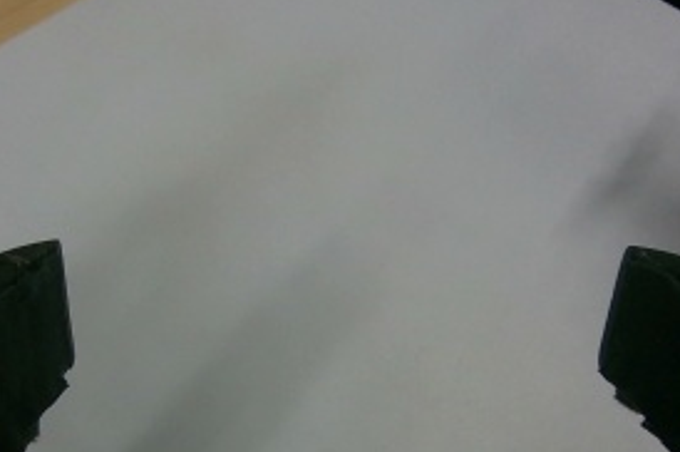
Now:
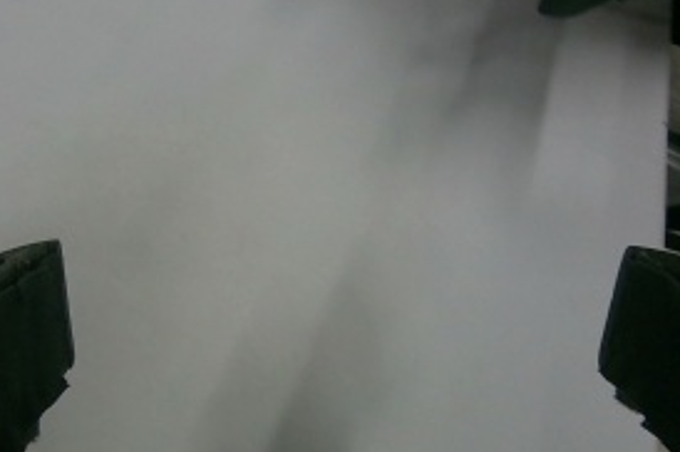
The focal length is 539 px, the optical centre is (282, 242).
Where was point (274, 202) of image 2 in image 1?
[567, 394]
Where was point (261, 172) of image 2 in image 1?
[560, 368]
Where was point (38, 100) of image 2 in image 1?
[413, 281]
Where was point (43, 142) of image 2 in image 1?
[417, 316]
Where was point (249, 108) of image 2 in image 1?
[553, 311]
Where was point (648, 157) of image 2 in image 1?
out of view
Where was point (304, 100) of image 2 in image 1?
[592, 311]
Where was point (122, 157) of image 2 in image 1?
[467, 337]
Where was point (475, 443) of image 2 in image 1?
out of view
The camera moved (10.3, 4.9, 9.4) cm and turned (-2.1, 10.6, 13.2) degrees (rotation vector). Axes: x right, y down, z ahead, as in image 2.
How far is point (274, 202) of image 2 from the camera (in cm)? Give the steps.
Same point in image 1: (567, 394)
Lens distortion: small
With the camera's turn undone = (567, 394) rotated by (2.1, -10.6, -13.2) degrees = (471, 310)
Disparity in x = 471 - 274 = 197 px
Pixels from centre = 471 - 282 = 189 px
Depth = (focal length × move right - pixels from centre × move ahead) / disparity = (539 × 10.3 - 189 × 9.4) / 197 = (5551.7 - 1776.6) / 197 = 3775.1 / 197 = 19.2 cm
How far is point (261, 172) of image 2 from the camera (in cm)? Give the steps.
Same point in image 1: (560, 368)
Lens distortion: small
With the camera's turn undone = (560, 368) rotated by (2.1, -10.6, -13.2) degrees = (460, 288)
Disparity in x = 460 - 261 = 199 px
Pixels from centre = 460 - 282 = 178 px
Depth = (focal length × move right - pixels from centre × move ahead) / disparity = (539 × 10.3 - 178 × 9.4) / 199 = (5551.7 - 1673.2) / 199 = 3878.5 / 199 = 19.5 cm
